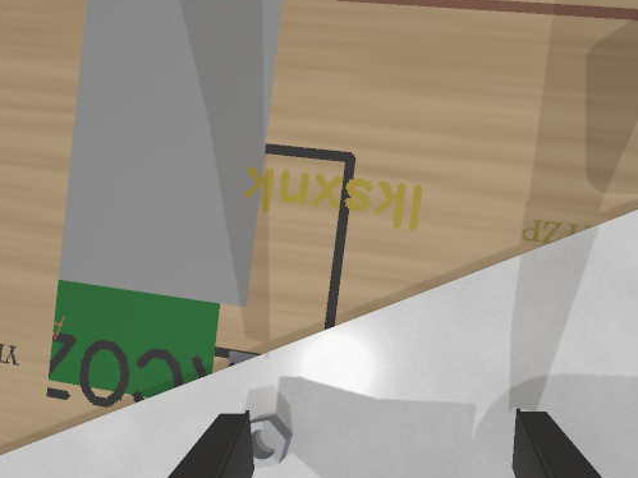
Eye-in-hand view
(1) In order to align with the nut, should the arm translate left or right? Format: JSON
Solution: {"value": "left"}
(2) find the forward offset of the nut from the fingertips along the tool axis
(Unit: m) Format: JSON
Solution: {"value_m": 0.014}
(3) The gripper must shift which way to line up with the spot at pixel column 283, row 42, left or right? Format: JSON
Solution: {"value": "left"}
